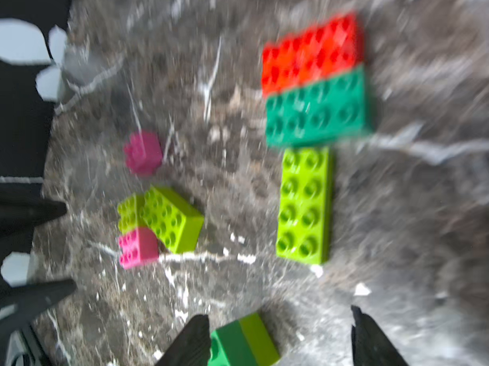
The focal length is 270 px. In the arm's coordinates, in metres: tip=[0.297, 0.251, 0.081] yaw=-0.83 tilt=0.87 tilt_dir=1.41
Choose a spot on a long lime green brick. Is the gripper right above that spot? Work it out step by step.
Long lime green brick: at (306, 177)
Where the gripper would land: (354, 288)
Error right in the image ≈ -0.022 m
Error up in the image ≈ 0.058 m
Image right, in the arm's axes = (cos(yaw), sin(yaw)) = (cos(-0.83), sin(-0.83)) = (0.675, -0.738)
Image up, in the arm's axes = (-sin(yaw), cos(yaw)) = (0.738, 0.675)
Move = error right · image right + error up · image up = -0.022 · (0.675, -0.738) + 0.058 · (0.738, 0.675) = (0.028, 0.055) m
Goal = tip + move = (0.297, 0.251) + (0.028, 0.055) = (0.325, 0.306) m
Distance to move = √(0.028² + 0.055²) = 0.062 m
Lined up (within 0.02 m)? 0.062 ≥ 0.02, so no
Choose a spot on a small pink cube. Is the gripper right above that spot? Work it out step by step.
Small pink cube: at (143, 148)
Where the gripper would land: (354, 288)
Error right in the image ≈ -0.203 m
Error up in the image ≈ 0.101 m
Image right, in the arm's axes = (cos(yaw), sin(yaw)) = (cos(-0.83), sin(-0.83)) = (0.675, -0.738)
Image up, in the arm's axes = (-sin(yaw), cos(yaw)) = (0.738, 0.675)
Move = error right · image right + error up · image up = -0.203 · (0.675, -0.738) + 0.101 · (0.738, 0.675) = (-0.062, 0.218) m
Goal = tip + move = (0.297, 0.251) + (-0.062, 0.218) = (0.235, 0.469) m
Distance to move = √((-0.062)² + 0.218²) = 0.227 m
Lined up (within 0.02 m)? 0.227 ≥ 0.02, so no
